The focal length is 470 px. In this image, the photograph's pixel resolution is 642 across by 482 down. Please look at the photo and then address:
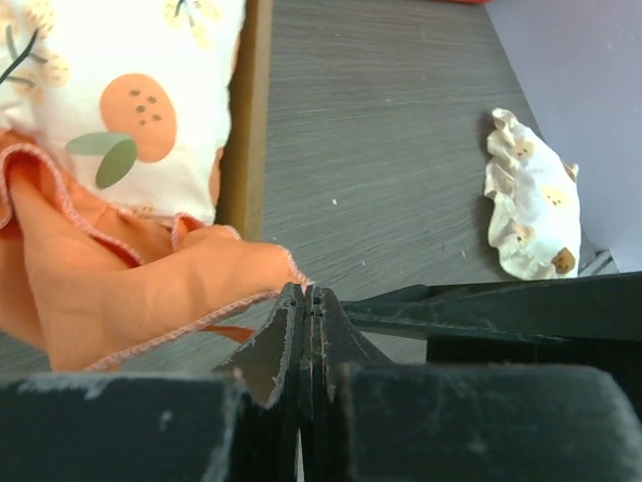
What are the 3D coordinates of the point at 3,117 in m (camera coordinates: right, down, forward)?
(-0.122, -0.048, 0.177)

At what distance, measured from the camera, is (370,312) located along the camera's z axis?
0.153m

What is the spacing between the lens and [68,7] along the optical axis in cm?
16.8

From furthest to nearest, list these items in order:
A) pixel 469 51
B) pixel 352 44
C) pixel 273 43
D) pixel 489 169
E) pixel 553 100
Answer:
pixel 553 100
pixel 469 51
pixel 489 169
pixel 352 44
pixel 273 43

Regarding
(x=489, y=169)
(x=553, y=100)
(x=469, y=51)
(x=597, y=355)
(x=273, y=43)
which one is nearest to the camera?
(x=597, y=355)

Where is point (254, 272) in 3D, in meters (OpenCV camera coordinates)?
(-0.023, 0.011, 0.160)

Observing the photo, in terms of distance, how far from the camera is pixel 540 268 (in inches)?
22.52

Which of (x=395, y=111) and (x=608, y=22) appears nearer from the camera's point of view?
(x=395, y=111)

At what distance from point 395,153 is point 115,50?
36.9 centimetres

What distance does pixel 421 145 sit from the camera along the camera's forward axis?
0.547 meters

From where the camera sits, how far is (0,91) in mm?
171

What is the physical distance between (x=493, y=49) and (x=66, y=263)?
2.533ft

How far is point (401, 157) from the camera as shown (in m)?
0.516

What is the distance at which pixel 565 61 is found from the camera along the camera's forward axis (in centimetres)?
75.5

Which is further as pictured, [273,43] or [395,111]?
[395,111]

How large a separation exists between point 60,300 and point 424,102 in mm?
511

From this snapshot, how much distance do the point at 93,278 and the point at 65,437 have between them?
0.472 ft

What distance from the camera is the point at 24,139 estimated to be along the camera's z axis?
185 millimetres

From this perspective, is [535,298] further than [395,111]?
No

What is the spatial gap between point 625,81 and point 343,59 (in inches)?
19.21

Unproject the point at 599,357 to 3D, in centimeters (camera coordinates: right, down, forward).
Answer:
(9.1, 3.8, 15.2)

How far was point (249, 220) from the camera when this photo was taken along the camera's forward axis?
23.4 cm

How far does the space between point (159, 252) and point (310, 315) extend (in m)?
0.107
